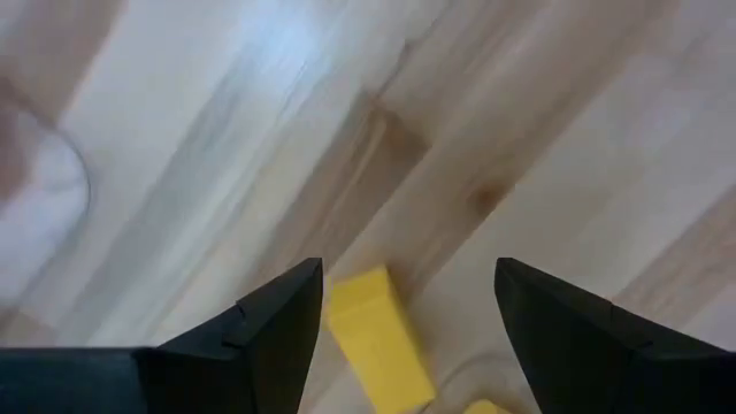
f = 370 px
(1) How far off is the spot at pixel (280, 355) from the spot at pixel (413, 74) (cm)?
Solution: 12.7
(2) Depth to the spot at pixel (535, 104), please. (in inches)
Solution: 6.5
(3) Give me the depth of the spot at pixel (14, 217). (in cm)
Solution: 16.3
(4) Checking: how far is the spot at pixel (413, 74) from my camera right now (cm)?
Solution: 15.8
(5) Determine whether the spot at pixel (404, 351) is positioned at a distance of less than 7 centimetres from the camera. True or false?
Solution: False
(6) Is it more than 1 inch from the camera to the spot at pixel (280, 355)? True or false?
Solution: True
